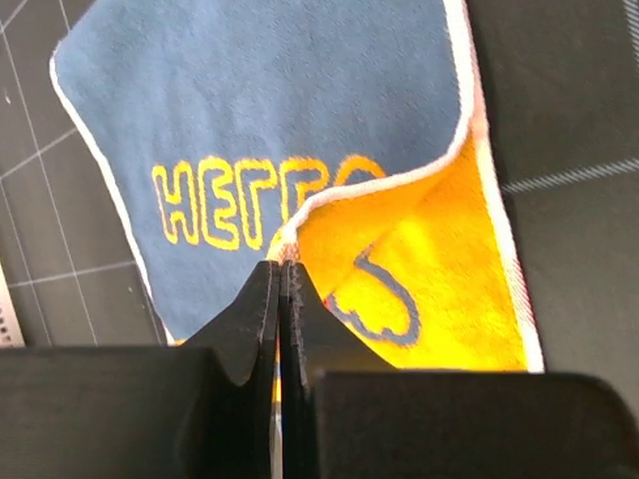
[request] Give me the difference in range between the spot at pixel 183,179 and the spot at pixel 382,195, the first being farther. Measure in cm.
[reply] 9.7 centimeters
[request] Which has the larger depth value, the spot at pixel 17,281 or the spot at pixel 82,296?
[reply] the spot at pixel 17,281
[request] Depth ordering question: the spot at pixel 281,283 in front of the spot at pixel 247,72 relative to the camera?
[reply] yes
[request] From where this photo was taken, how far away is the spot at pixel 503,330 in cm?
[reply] 20.4 centimeters
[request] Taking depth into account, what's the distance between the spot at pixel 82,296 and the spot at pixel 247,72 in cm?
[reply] 28.5 centimeters
